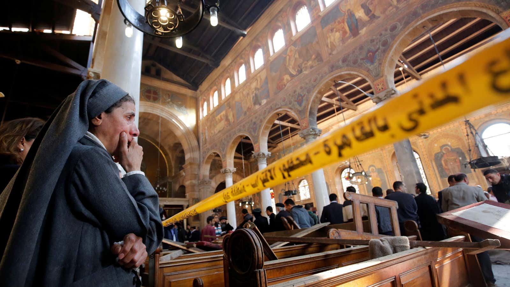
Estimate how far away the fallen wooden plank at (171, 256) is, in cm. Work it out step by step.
Endpoints: (160, 261), (183, 250)
Physical span: about 38.0 cm
Span in pixels = sqrt((183 - 160)^2 + (261 - 250)^2) = 25 px
Focal length: about 250 px
Depth = focal length * physical span / span in pixels = 250 * 38.0 / 25 = 380.0 cm
